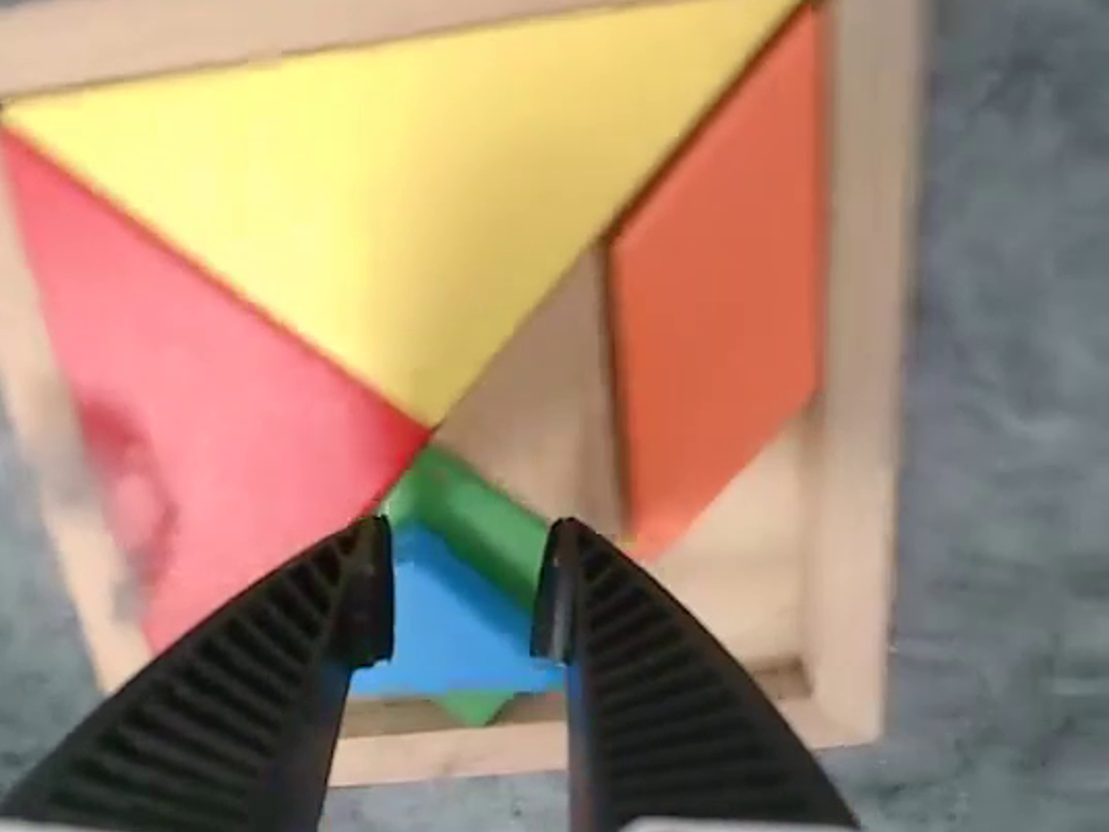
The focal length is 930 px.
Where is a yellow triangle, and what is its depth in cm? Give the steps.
Position in the image: (394, 195)
Edge pixels: (398, 42), (453, 400)
Apparent size = √((453 - 398)² + (400 - 42)²) = 362 px
True size ≈ 4.6 cm
Distance = focal length · true size / apparent size = 930 · 4.6 / 362 = 11.8 cm
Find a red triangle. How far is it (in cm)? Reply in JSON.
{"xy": [236, 448], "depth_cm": 13.1}
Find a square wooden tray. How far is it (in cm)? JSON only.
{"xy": [803, 619], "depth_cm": 14.3}
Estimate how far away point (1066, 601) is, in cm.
14.4
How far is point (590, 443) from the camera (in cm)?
13.0
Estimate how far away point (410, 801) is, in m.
0.17
